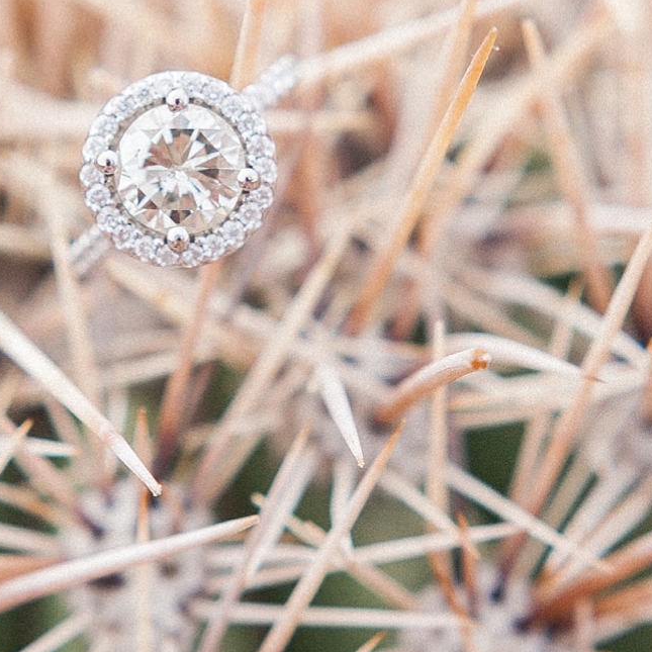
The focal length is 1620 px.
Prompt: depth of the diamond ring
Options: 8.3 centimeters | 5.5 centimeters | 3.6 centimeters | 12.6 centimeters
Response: 8.3 centimeters

